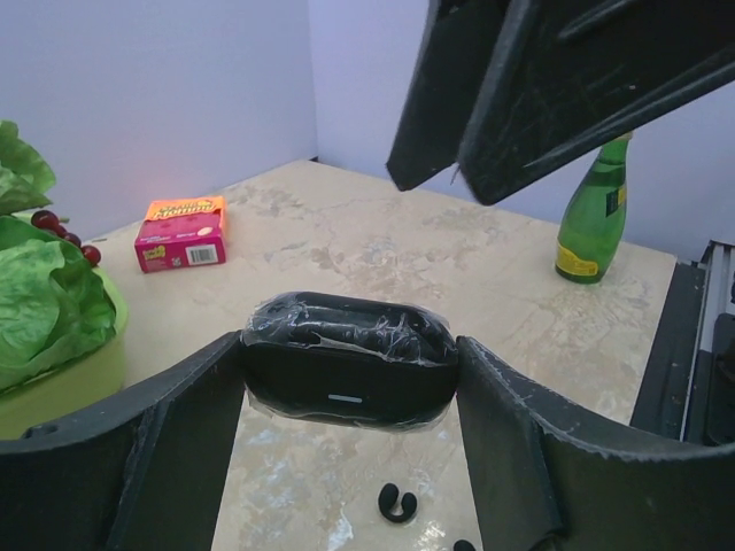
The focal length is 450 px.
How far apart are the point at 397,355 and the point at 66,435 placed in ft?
0.258

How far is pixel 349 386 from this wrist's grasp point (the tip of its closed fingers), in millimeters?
22

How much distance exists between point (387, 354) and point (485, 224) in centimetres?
59.1

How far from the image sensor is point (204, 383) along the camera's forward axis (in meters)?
0.112

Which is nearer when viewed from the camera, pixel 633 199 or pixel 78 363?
pixel 78 363

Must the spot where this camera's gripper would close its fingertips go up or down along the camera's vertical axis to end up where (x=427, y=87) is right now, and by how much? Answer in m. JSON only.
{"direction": "up", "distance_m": 0.097}

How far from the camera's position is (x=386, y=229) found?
66.9cm

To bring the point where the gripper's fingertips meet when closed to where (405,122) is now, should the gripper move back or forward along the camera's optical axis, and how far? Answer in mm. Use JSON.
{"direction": "forward", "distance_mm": 23}

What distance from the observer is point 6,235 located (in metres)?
0.322

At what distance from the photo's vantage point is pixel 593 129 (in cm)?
9.6

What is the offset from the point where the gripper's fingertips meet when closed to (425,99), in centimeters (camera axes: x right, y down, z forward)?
(2.7, -9.3, 2.2)

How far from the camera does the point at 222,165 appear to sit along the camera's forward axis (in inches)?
31.29

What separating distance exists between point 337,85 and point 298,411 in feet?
2.829

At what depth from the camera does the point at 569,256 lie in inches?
21.12

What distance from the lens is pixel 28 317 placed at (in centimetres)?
26.3

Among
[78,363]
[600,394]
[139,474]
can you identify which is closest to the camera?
[139,474]

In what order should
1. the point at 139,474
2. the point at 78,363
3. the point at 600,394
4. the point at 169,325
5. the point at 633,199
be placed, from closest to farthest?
the point at 139,474
the point at 78,363
the point at 600,394
the point at 169,325
the point at 633,199

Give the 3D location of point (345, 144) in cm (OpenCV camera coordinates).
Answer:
(-6.2, -28.2, 93.3)

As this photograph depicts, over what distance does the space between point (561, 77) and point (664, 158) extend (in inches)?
25.25

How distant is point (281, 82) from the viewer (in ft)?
2.763

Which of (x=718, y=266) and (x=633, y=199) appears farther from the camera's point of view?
(x=633, y=199)

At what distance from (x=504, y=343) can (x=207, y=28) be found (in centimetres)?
64.6

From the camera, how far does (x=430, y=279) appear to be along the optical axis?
554mm

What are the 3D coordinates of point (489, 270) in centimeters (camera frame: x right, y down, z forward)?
(14.7, -1.1, 57.3)

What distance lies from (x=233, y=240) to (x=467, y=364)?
56.4cm

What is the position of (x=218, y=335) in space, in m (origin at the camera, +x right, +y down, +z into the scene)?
(-0.163, 0.059, 0.466)
